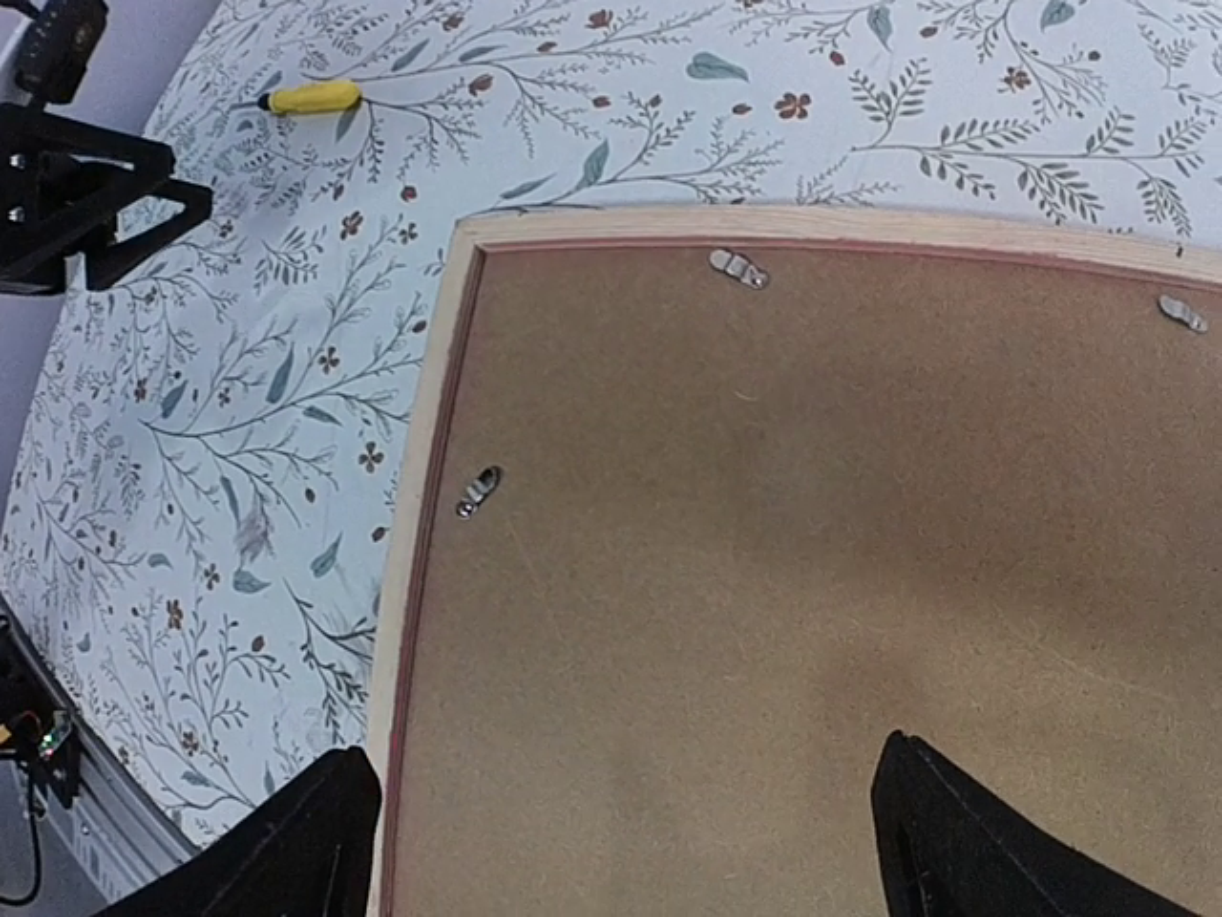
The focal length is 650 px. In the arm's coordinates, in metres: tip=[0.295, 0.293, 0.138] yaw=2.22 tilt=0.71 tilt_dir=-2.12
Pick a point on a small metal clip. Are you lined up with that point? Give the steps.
Small metal clip: at (736, 266)
Where the gripper would land, going straight down: (731, 682)
Gap right in the picture: about 0.012 m
Gap up in the picture: about 0.147 m
Picture right, in the arm's axes = (cos(yaw), sin(yaw)) = (cos(2.22), sin(2.22)) = (-0.605, 0.797)
Picture up, in the arm's axes = (-sin(yaw), cos(yaw)) = (-0.797, -0.605)
Move = gap right * picture right + gap up * picture up = 0.012 * (-0.605, 0.797) + 0.147 * (-0.797, -0.605) = (-0.124, -0.079) m
New position = tip + move = (0.295, 0.293) + (-0.124, -0.079) = (0.171, 0.214) m
Distance to move = sqrt((-0.124)^2 + (-0.079)^2) = 0.147 m
Lined up (within 0.02 m)? 0.147 >= 0.02, so no
